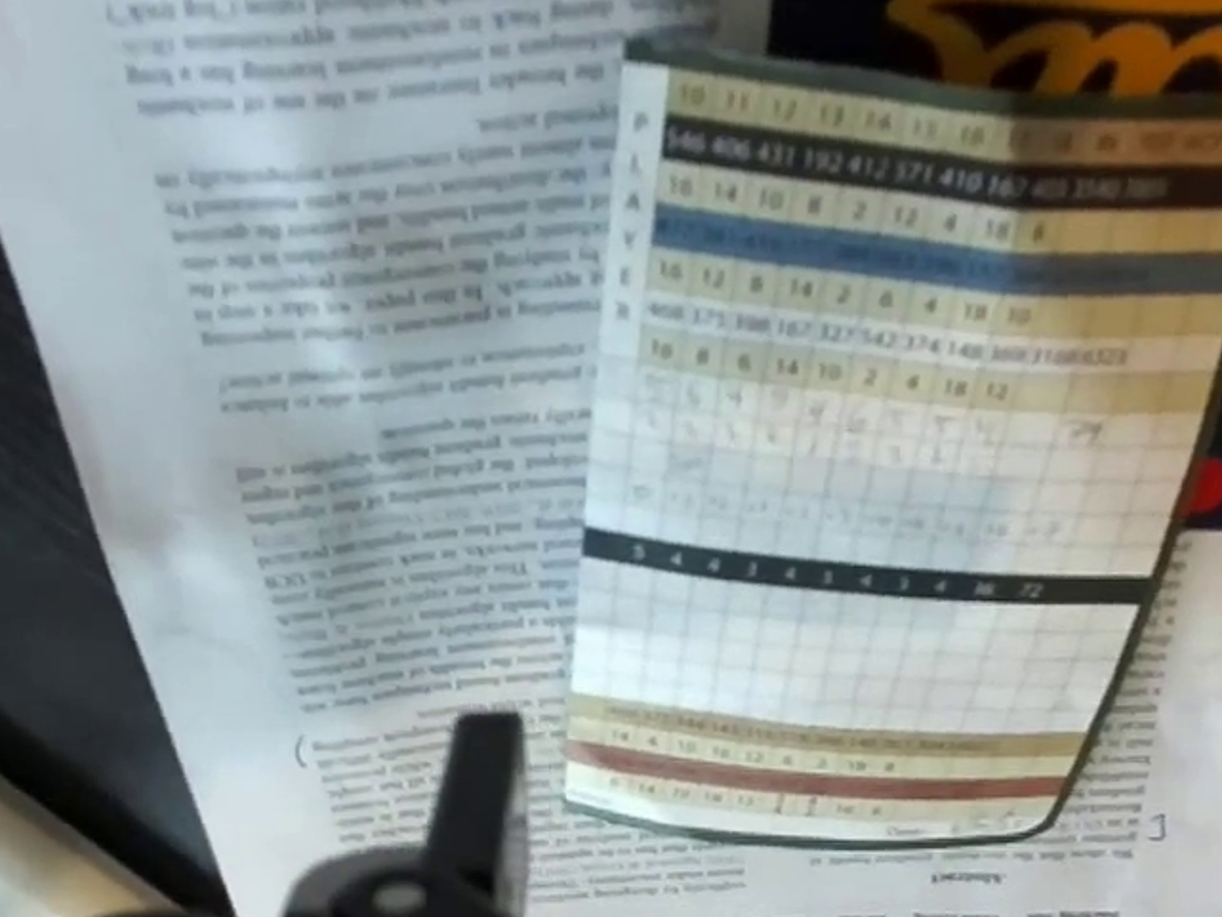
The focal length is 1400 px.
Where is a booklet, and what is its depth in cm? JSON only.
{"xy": [1118, 16], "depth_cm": 19.3}
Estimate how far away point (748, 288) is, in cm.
21.1
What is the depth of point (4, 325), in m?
0.220
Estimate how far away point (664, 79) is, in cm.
19.5
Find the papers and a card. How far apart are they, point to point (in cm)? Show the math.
Papers: at (374, 511), depth ≈ 24.1 cm
Card: at (891, 490), depth ≈ 23.1 cm
Gap across the image ≈ 8.7 cm
Depth gap = 24.1 - 23.1 = 1.0 cm
Straight-line distance = sqrt(gap across the image^2 + depth gap^2) = sqrt(8.7^2 + 1.0^2) = 8.8 cm
